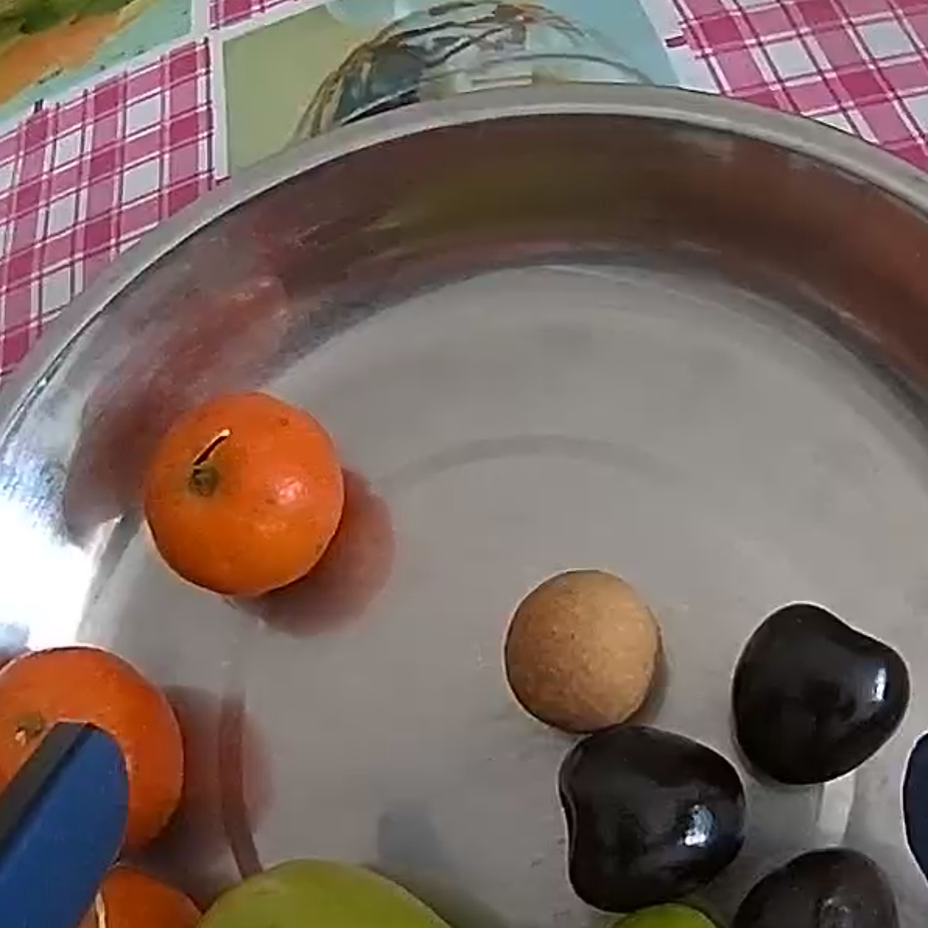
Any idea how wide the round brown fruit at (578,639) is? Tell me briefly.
24mm wide.
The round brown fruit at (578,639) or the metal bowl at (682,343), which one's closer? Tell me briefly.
It's the round brown fruit.
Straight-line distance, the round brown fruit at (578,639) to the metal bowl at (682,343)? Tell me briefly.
About 67mm.
